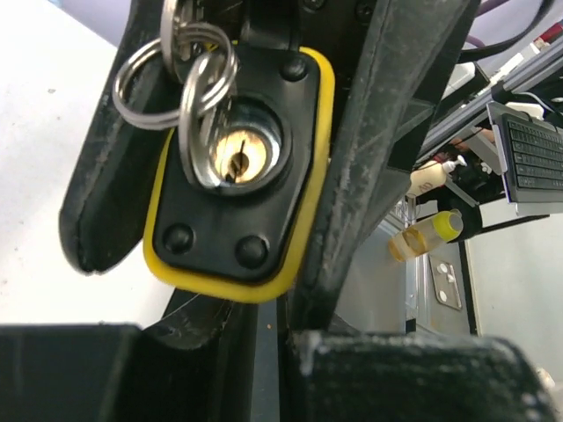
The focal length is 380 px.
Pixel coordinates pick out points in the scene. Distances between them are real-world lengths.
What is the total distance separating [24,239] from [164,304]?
0.665ft

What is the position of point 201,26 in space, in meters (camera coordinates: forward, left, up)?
(0.071, 0.015, 0.034)

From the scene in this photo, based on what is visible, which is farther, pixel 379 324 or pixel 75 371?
pixel 379 324

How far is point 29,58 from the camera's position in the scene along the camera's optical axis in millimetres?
614

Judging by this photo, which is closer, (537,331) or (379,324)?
(379,324)

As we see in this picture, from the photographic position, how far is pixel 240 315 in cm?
8.8

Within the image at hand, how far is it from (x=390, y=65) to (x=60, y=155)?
0.619 m

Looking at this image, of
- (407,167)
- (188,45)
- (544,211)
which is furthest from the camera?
(544,211)

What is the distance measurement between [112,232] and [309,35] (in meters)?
0.074

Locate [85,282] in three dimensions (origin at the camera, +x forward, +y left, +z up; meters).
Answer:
(0.507, 0.263, -0.096)

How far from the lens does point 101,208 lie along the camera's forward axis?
0.059m

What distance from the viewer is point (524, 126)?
25.54 inches

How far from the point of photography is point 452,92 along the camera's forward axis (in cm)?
43.1

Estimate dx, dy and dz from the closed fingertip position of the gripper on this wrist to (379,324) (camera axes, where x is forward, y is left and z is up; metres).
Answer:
(0.654, -0.213, -0.223)

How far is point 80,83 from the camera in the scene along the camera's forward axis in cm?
64.9

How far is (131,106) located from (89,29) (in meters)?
0.829

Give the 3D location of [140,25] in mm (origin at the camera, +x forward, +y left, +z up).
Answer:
(67, 25, 33)

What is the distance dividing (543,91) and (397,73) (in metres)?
0.728

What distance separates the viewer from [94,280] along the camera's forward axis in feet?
1.688

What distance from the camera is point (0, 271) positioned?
456 millimetres

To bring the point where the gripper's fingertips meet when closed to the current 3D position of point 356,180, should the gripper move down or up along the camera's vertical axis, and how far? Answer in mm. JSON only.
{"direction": "up", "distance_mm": 23}

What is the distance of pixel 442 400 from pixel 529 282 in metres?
2.779

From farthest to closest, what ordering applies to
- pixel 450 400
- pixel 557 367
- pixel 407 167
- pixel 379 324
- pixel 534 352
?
1. pixel 534 352
2. pixel 557 367
3. pixel 379 324
4. pixel 407 167
5. pixel 450 400

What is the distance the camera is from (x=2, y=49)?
59.3cm

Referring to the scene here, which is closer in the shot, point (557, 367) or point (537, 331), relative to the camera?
point (557, 367)

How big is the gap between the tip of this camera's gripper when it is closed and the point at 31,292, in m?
0.446

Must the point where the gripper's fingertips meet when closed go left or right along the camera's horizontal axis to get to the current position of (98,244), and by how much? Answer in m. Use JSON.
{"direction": "left", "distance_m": 0.024}
